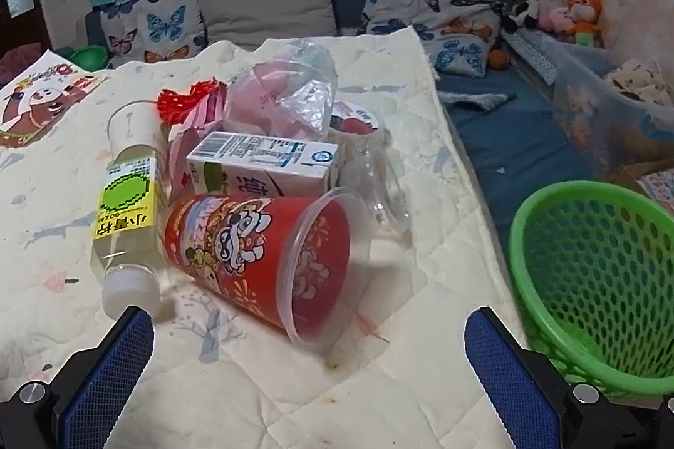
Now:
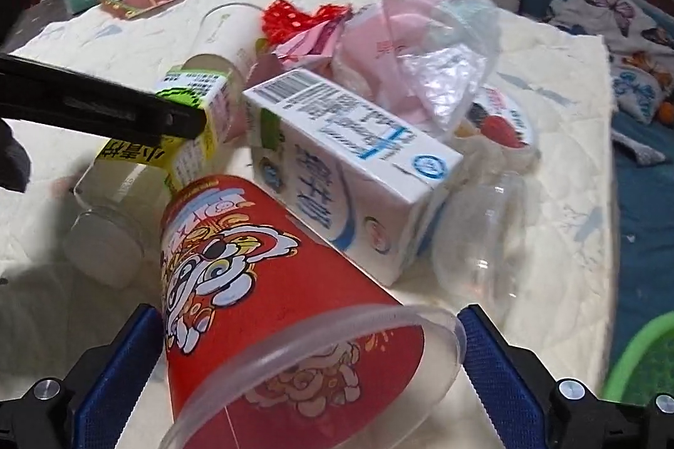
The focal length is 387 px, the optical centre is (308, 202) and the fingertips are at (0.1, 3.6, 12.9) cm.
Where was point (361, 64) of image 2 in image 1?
[254, 115]
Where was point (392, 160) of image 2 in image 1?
[299, 161]
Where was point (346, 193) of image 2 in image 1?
[279, 191]
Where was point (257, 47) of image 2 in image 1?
[162, 130]
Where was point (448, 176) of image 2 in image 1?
[334, 159]
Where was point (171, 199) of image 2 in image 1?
[164, 234]
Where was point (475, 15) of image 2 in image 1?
[314, 58]
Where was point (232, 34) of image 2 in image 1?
[142, 126]
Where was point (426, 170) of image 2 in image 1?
[322, 159]
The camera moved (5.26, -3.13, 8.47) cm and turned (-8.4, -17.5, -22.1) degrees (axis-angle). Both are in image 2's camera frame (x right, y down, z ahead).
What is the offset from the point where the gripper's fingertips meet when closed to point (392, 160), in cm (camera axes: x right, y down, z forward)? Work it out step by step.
Match in image 1: (299, 161)
Lens distortion: small
With the camera's turn undone = (299, 161) rotated by (8.4, 17.5, 22.1) degrees = (448, 123)
Disparity in x = 448 - 392 = 56 px
Pixels from centre = 448 - 308 = 140 px
Depth = (focal length * move right - pixels from centre * move ahead) / disparity = (387 * 5.26 - 140 * 8.47) / 56 = (2035.62 - 1185.8) / 56 = 849.82 / 56 = 15.2 cm
Right of the camera = (x - centre x) * depth / focal length = (392 - 308) * 15.2 / 387 = 3.3 cm
Down from the camera = (y - centre y) * depth / focal length = (160 - 202) * 15.2 / 387 = -1.6 cm
Offset = (right, down, depth) - fingertips = (3.3, -1.6, 15.2) - (0.1, 3.6, 12.9) = (3.2, -5.2, 2.3) cm
Would the fingertips close on that exact spot? no
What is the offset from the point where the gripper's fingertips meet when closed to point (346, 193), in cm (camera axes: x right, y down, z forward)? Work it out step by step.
Match in image 1: (279, 191)
Lens distortion: small
With the camera's turn undone = (279, 191) rotated by (8.4, 17.5, 22.1) degrees = (415, 146)
Disparity in x = 415 - 346 = 69 px
Pixels from centre = 415 - 308 = 107 px
Depth = (focal length * move right - pixels from centre * move ahead) / disparity = (387 * 5.26 - 107 * 8.47) / 69 = (2035.62 - 906.29) / 69 = 1129.33 / 69 = 16.4 cm
Right of the camera = (x - centre x) * depth / focal length = (346 - 308) * 16.4 / 387 = 1.6 cm
Down from the camera = (y - centre y) * depth / focal length = (193 - 202) * 16.4 / 387 = -0.4 cm
Offset = (right, down, depth) - fingertips = (1.6, -0.4, 16.4) - (0.1, 3.6, 12.9) = (1.5, -4.0, 3.5) cm
Would the fingertips close on that exact spot? no
